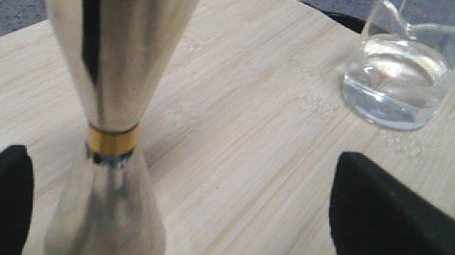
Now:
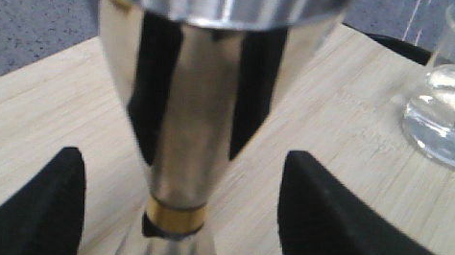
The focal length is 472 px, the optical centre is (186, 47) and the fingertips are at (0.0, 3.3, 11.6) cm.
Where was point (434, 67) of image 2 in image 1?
[368, 36]
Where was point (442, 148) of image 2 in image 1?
[375, 109]
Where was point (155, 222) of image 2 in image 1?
[93, 148]
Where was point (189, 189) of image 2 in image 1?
[118, 113]
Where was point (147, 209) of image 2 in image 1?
[87, 136]
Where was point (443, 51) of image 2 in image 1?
[375, 21]
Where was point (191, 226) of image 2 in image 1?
[124, 149]
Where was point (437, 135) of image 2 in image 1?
[371, 99]
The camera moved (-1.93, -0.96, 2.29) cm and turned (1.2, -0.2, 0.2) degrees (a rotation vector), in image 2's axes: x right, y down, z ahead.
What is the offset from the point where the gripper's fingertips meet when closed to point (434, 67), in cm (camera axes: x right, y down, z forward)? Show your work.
In image 1: (368, 36)
Lens distortion: small
Corrected for the turn = (368, 36) rotated by (-1.2, 0.2, -0.2) degrees = (370, 45)
Disparity in x = 370 - 434 = -64 px
Pixels from centre = 370 - 186 = 184 px
Depth = (focal length · move right - pixels from centre · move ahead) / disparity = (472 · (-1.93) - 184 · 2.29) / (-64) = (-910.96 - 421.36) / (-64) = -1332.32 / (-64) = 20.8 cm
Right of the camera = (x - centre x) · depth / focal length = (434 - 186) · 20.8 / 472 = 10.9 cm
Down from the camera = (y - centre y) · depth / focal length = (67 - 47) · 20.8 / 472 = 0.9 cm
Offset = (right, down, depth) - fingertips = (10.9, 0.9, 20.8) - (0.0, 3.3, 11.6) = (10.9, -2.4, 9.2) cm
Would the fingertips close on that exact spot? no
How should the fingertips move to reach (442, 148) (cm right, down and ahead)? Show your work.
In image 1: (375, 109)
Lens distortion: small
Corrected for the turn = (375, 109) rotated by (-1.2, 0.2, -0.2) degrees = (378, 119)
Disparity in x = 378 - 442 = -64 px
Pixels from centre = 378 - 186 = 192 px
Depth = (focal length · move right - pixels from centre · move ahead) / disparity = (472 · (-1.93) - 192 · 2.29) / (-64) = (-910.96 - 439.68) / (-64) = -1350.64 / (-64) = 21.1 cm
Right of the camera = (x - centre x) · depth / focal length = (442 - 186) · 21.1 / 472 = 11.4 cm
Down from the camera = (y - centre y) · depth / focal length = (148 - 47) · 21.1 / 472 = 4.5 cm
Offset = (right, down, depth) - fingertips = (11.4, 4.5, 21.1) - (0.0, 3.3, 11.6) = (11.4, 1.2, 9.5) cm
Would the fingertips close on that exact spot? no
